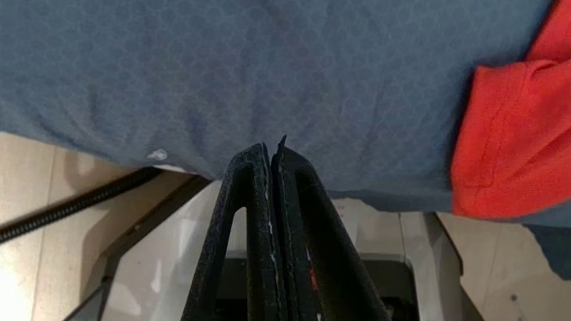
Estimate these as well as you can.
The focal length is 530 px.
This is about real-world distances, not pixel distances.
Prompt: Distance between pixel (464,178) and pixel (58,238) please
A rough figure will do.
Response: roughly 23 inches

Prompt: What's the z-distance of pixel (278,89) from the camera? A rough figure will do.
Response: roughly 10 inches

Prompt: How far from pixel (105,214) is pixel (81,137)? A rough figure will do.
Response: roughly 19 inches

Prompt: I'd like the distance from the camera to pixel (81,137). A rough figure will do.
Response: roughly 11 inches

